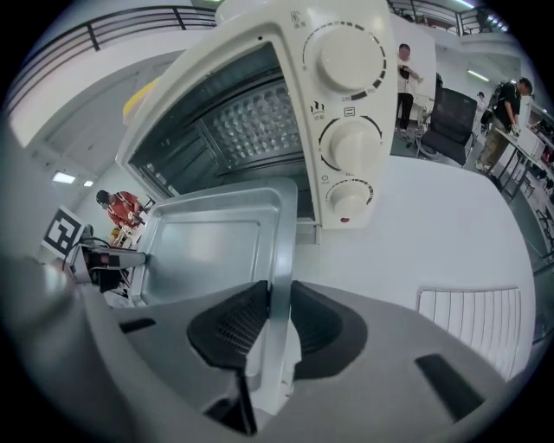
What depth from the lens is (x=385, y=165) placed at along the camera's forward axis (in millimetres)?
97

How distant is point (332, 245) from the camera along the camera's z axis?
0.668 ft

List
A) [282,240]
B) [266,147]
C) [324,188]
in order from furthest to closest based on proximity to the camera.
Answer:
[266,147]
[324,188]
[282,240]

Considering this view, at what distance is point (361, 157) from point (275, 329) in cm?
16.1

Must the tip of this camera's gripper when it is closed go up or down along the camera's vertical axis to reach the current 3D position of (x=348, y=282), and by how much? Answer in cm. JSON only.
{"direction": "down", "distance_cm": 4.1}

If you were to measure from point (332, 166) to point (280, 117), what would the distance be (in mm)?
273

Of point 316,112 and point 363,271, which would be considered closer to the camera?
point 316,112

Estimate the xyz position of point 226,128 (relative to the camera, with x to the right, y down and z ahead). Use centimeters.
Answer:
(-15.0, -26.4, 32.6)

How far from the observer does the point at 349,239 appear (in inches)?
7.88

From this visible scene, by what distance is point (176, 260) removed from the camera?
0.15 metres

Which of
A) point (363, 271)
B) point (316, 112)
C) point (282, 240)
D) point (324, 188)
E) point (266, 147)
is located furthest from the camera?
point (266, 147)

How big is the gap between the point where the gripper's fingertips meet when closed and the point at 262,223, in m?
0.06

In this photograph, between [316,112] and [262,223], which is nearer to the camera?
[316,112]

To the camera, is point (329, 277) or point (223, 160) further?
point (223, 160)

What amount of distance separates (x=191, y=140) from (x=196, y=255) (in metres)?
0.34

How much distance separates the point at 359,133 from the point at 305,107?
0.144ft

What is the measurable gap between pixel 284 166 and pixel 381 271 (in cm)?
33.4

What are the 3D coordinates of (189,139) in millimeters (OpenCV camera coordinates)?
(-249, -221, 294)

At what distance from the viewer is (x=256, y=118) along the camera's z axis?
29.5cm

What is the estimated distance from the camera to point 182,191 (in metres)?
0.29

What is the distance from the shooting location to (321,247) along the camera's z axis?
207 millimetres

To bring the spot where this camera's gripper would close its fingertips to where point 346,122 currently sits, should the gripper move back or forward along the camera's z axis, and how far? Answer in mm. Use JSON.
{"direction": "back", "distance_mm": 29}

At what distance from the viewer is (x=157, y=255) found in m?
0.17

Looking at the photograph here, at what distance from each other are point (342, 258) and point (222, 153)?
17.95 inches

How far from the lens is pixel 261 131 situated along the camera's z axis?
1.059 feet

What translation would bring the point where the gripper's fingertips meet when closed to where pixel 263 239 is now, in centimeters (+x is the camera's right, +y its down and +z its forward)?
(-0.7, -3.1, 2.7)

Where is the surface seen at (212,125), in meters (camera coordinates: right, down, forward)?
(-0.195, -0.280, 0.320)
